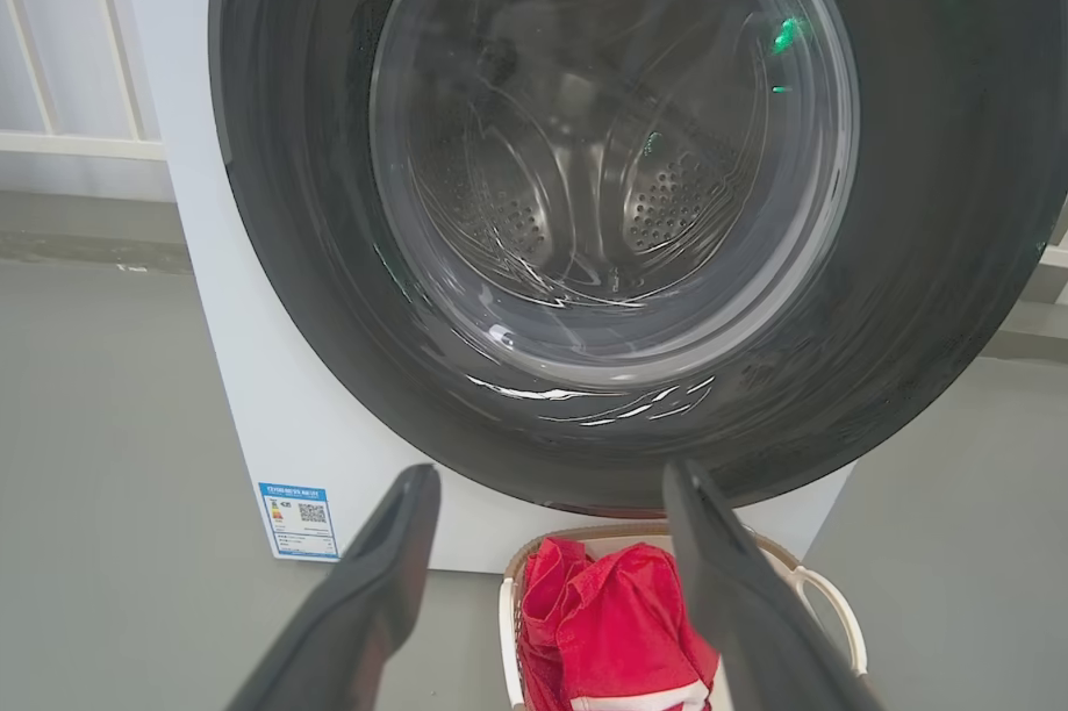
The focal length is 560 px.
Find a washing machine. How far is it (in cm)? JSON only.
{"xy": [621, 223], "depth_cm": 47.5}
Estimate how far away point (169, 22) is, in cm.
36.2
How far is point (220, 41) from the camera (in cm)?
32.9
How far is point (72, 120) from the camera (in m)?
1.273
